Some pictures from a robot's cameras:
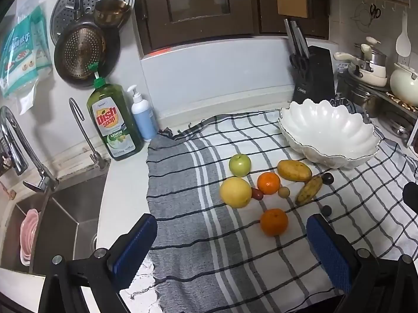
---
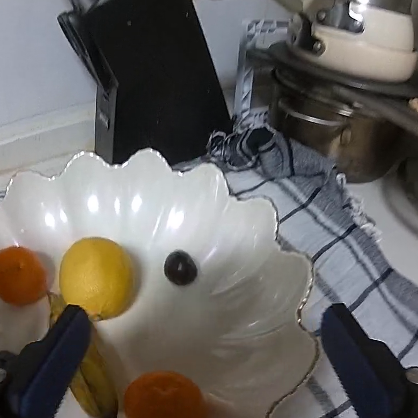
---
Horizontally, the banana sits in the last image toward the left.
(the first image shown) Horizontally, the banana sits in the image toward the right.
